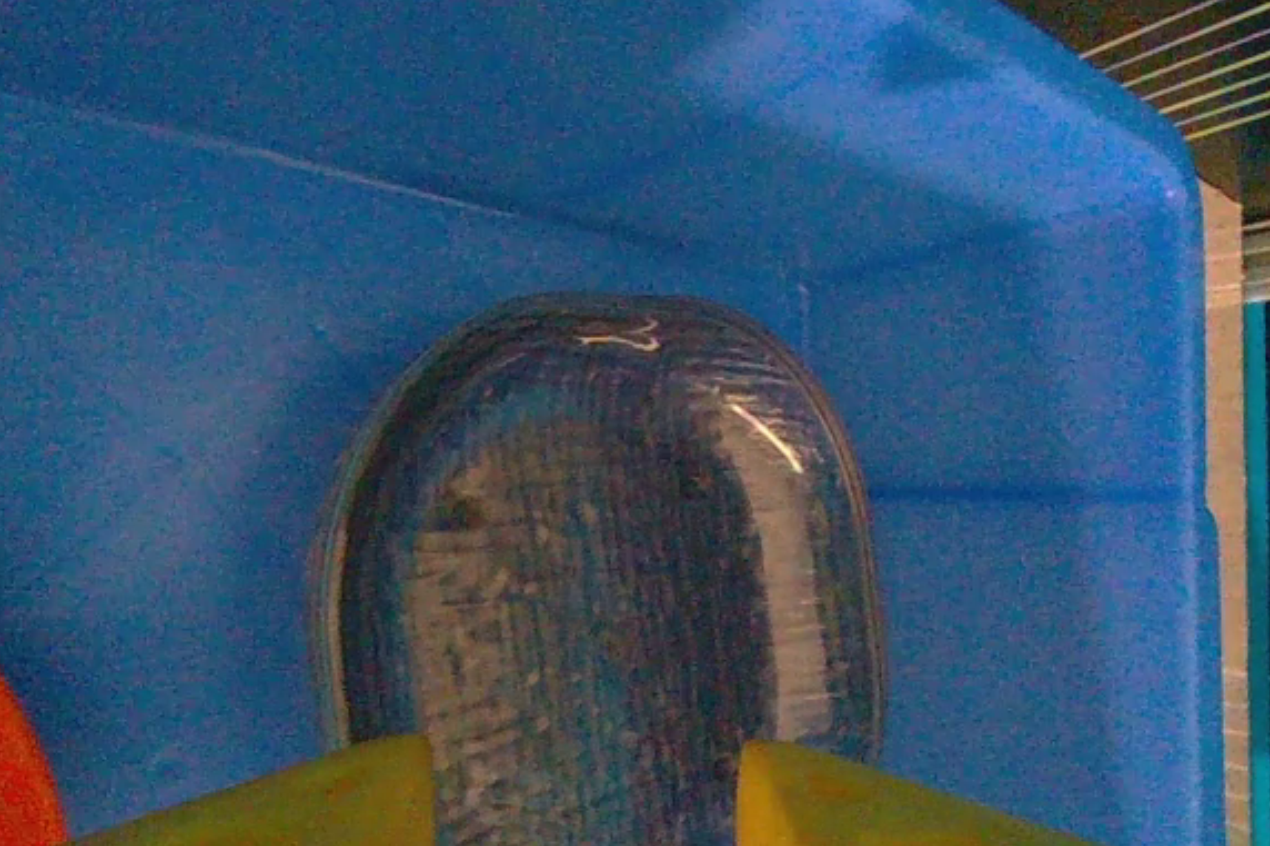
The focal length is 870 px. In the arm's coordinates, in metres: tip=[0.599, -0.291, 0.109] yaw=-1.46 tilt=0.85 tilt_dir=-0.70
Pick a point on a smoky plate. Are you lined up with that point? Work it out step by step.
Smoky plate: pixel (607, 605)
Going straight down, the gripper lands at: (359, 701)
Gap right in the image ≈ 0.061 m
Gap up in the image ≈ 0.011 m
Image right, in the arm's axes = (cos(yaw), sin(yaw)) = (cos(-1.46), sin(-1.46)) = (0.111, -0.994)
Image up, in the arm's axes = (-sin(yaw), cos(yaw)) = (0.994, 0.111)
Move = gap right × image right + gap up × image up = 0.061 × (0.111, -0.994) + 0.011 × (0.994, 0.111) = (0.018, -0.059) m
New position = tip + move = (0.599, -0.291) + (0.018, -0.059) = (0.617, -0.350) m
Distance to move = √(0.018² + (-0.059)²) = 0.062 m
Lined up (within 0.02 m)? 0.062 ≥ 0.02, so no
